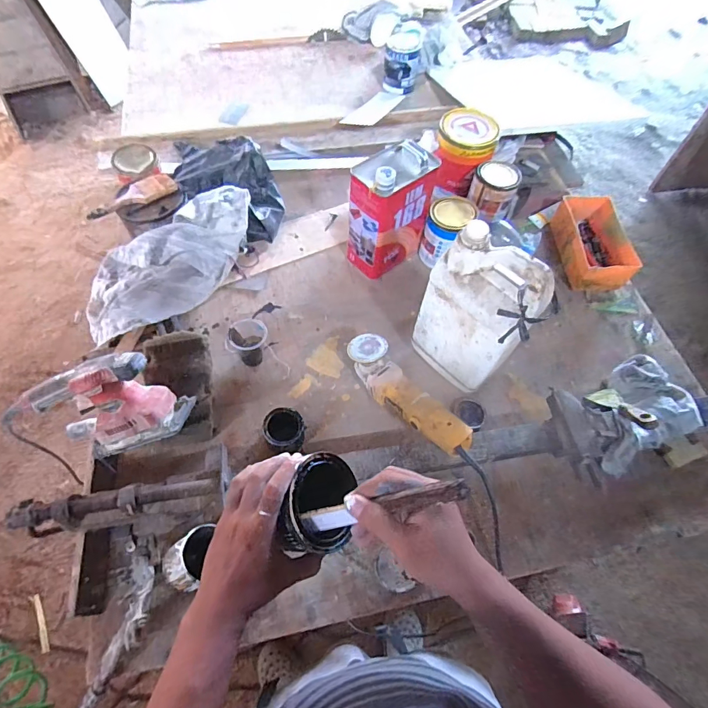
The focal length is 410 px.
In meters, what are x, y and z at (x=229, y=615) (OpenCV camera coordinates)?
(-0.121, 0.255, 0.381)

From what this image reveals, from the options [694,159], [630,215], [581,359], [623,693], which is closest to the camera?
[623,693]

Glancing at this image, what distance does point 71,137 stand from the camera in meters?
2.199

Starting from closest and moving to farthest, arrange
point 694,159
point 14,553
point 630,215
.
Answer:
point 14,553 → point 694,159 → point 630,215

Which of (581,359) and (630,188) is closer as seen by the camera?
(581,359)

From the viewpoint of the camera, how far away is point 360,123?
116.4 centimetres

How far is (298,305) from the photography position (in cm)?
92.0

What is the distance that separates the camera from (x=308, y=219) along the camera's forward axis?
1.050 meters

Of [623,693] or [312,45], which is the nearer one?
[623,693]

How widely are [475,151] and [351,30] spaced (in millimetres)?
834

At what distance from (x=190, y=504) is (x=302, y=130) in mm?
1033

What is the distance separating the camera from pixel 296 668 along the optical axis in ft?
3.786

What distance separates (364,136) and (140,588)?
117.9 cm

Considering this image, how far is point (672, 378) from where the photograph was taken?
2.858 feet

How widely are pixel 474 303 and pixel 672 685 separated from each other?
1.490 metres

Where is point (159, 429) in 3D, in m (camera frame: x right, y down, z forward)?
(-0.321, 0.125, 0.659)

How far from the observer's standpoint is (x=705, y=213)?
2.067m

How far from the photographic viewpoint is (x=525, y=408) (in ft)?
2.735

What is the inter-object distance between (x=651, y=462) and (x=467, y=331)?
1.431 ft

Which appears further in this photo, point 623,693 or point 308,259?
point 308,259

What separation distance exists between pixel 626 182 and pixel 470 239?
6.984ft

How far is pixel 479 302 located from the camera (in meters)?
0.637

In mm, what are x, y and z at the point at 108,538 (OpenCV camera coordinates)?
(-405, 306, 650)
